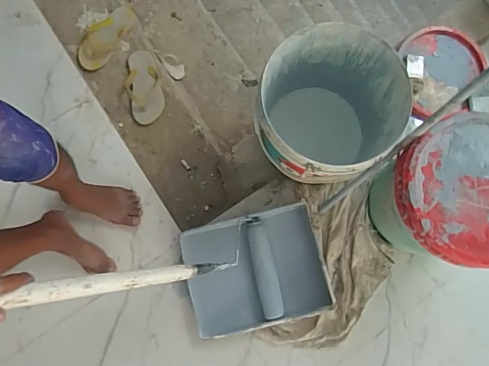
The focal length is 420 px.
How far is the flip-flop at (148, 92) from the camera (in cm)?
126.8
